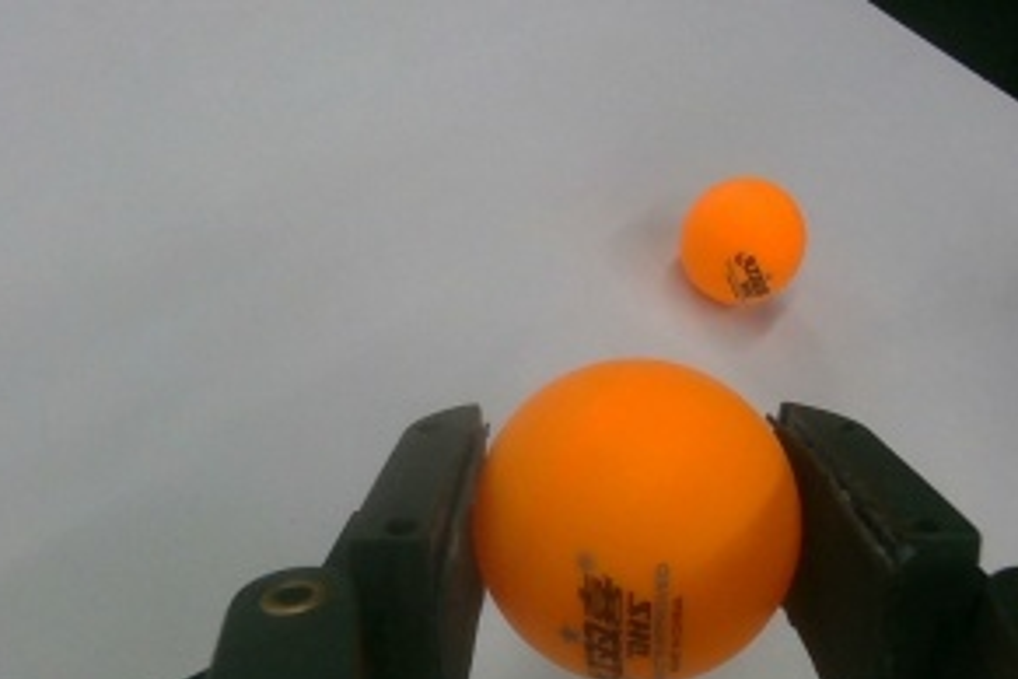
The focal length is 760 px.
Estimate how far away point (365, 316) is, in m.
0.21
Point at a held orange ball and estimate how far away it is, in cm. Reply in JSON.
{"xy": [638, 519], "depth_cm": 6.8}
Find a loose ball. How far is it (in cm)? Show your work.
Location: (746, 243)
Edge pixels: (743, 176), (743, 306)
Apparent size = 306 - 176 = 130 px
Actual size ≈ 4.0 cm
Depth = focal length * actual size / apparent size = 760 * 4.0 / 130 = 23.4 cm
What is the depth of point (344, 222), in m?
0.23
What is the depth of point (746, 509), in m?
0.07
